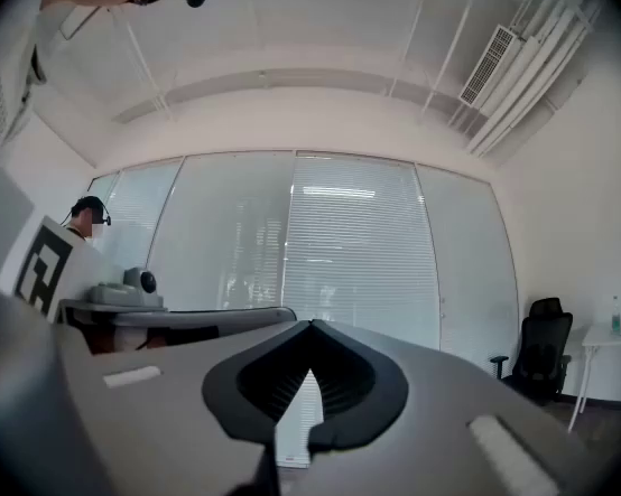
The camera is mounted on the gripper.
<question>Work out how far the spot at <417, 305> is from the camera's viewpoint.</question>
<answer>In this image, the depth of the spot at <417, 305> is roughly 1058 millimetres.</answer>
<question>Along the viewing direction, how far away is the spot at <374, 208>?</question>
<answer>Along the camera's viewing axis, the spot at <374, 208> is 1261 millimetres out.</answer>
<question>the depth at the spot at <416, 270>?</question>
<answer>Relative to the camera, the spot at <416, 270> sits at a depth of 1128 millimetres.</answer>
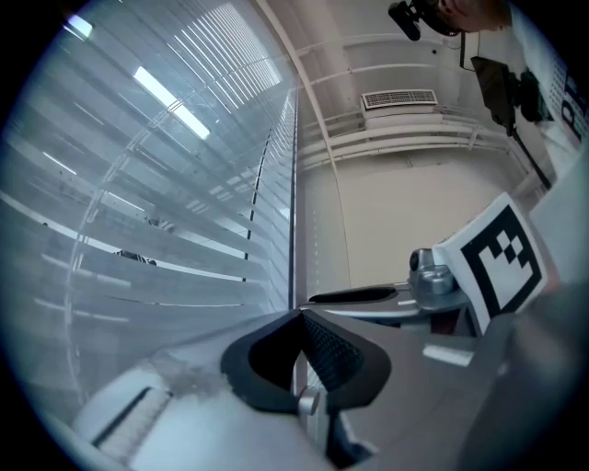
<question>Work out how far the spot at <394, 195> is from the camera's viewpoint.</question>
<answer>In this image, the depth of the spot at <394, 195> is roughly 1538 millimetres.</answer>
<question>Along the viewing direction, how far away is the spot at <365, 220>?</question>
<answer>Along the camera's viewing axis, the spot at <365, 220> is 1577 millimetres out.</answer>
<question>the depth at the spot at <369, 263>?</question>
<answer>Relative to the camera, the spot at <369, 263> sits at a depth of 1392 millimetres.</answer>
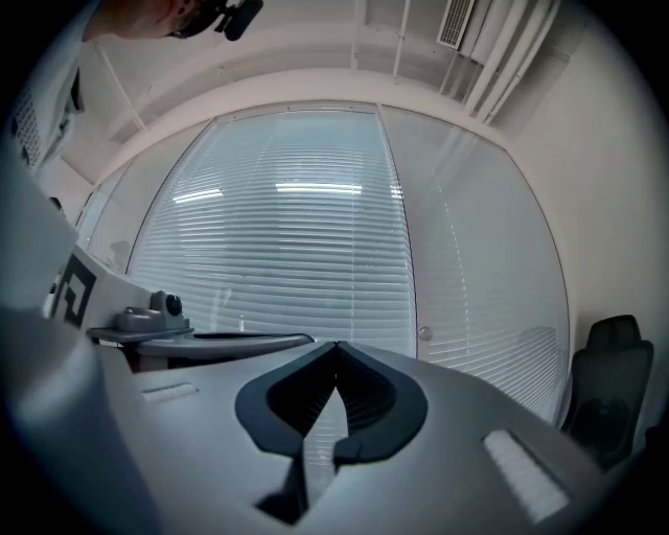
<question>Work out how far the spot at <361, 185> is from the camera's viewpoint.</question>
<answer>In this image, the depth of the spot at <361, 185> is roughly 508 millimetres.</answer>
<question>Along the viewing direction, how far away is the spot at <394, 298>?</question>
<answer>Along the camera's viewing axis, the spot at <394, 298> is 394 millimetres out.</answer>
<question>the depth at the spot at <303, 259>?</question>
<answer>Relative to the camera, the spot at <303, 259> sits at a depth of 421 millimetres.</answer>
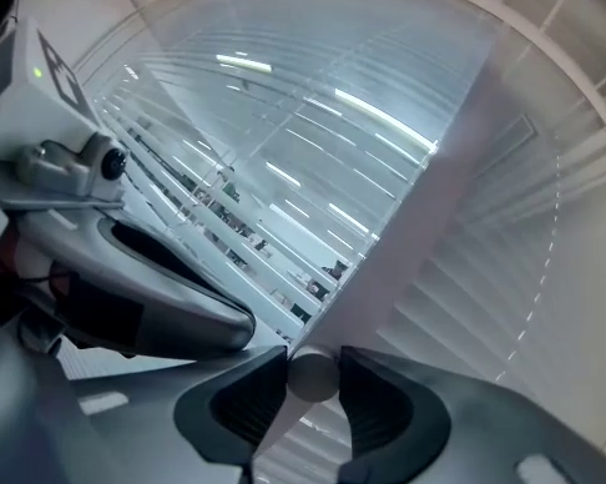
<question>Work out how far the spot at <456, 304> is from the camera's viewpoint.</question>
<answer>In this image, the depth of the spot at <456, 304> is roughly 121 millimetres.</answer>
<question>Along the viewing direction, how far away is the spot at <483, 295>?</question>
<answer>Along the camera's viewing axis, the spot at <483, 295> is 119 millimetres out.</answer>
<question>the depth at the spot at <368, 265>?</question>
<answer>Relative to the camera, the spot at <368, 265> sits at a depth of 118 millimetres.</answer>
